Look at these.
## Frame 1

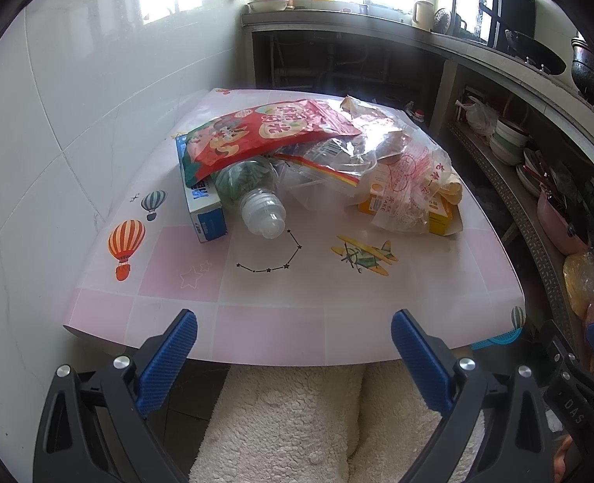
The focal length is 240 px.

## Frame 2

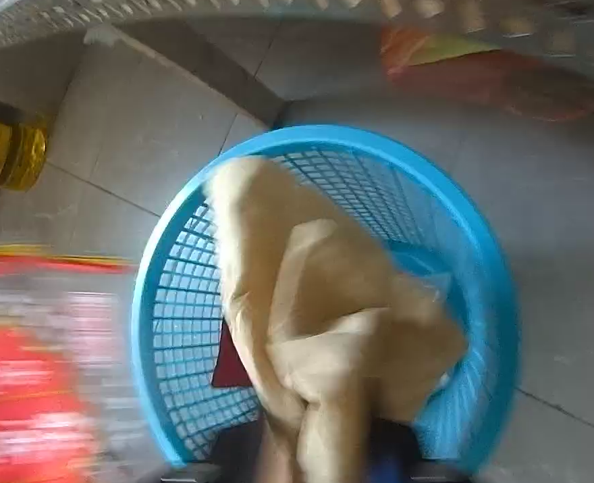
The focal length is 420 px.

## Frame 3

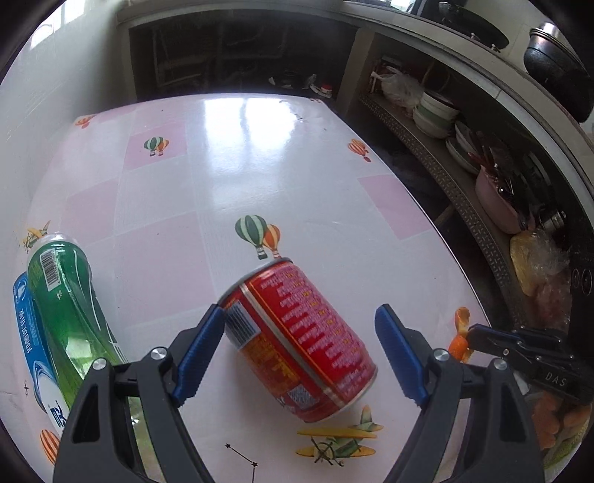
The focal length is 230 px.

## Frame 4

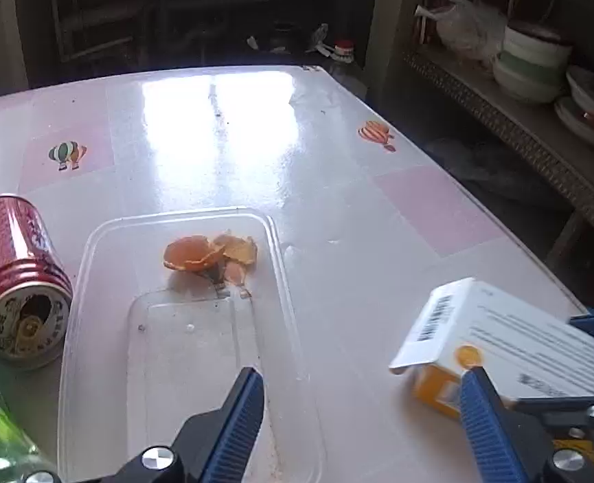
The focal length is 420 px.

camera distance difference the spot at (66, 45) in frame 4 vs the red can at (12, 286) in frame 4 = 1061 mm
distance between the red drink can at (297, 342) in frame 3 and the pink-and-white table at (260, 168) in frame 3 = 208 mm
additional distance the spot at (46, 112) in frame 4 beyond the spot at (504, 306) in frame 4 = 207 mm
